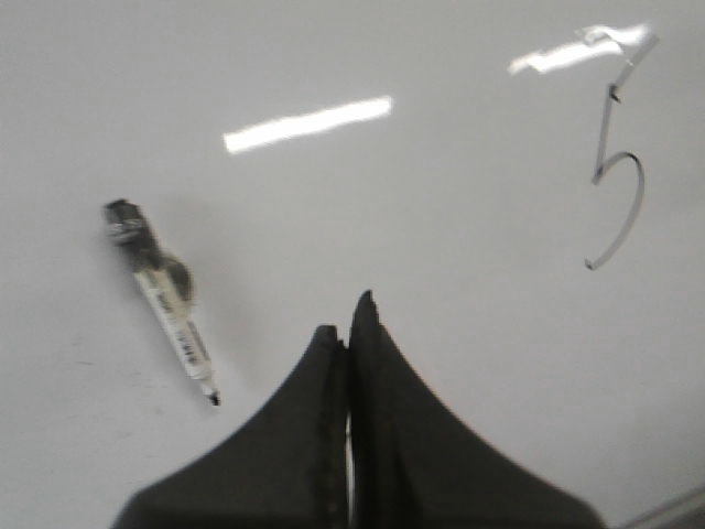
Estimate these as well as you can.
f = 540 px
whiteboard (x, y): (441, 332)
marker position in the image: (163, 295)
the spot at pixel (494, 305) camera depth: 42.7 cm
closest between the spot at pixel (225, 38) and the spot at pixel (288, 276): The spot at pixel (225, 38)
